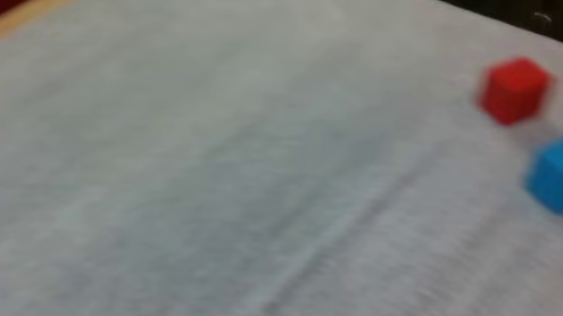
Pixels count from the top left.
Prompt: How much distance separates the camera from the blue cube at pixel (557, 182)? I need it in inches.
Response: 19.5in

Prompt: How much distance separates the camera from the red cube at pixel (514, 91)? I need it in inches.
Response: 21.8in

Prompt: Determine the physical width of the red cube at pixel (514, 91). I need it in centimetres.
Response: 4.9cm

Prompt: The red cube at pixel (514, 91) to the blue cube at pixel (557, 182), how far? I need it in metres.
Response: 0.093m

